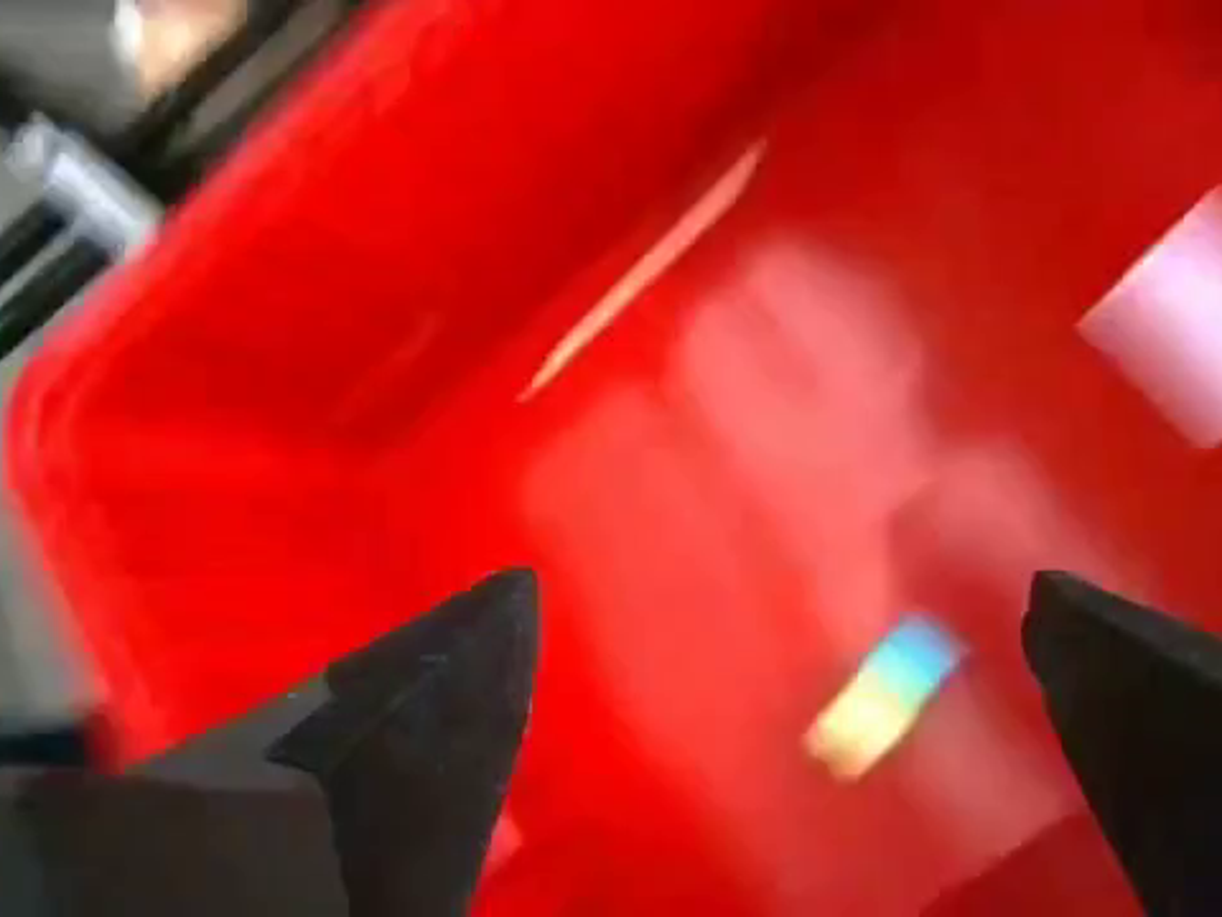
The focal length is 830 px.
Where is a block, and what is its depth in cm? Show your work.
Pixel: (882, 694)
Edges: (828, 768), (940, 626)
Apparent size = sqrt((940 - 828)**2 + (768 - 626)**2) = 181 px
True size ~ 9.2 cm
Distance from the camera = focal length * true size / apparent size = 830 * 9.2 / 181 = 42.2 cm
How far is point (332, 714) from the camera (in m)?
0.067
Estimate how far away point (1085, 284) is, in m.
0.412
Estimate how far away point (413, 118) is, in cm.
34.2
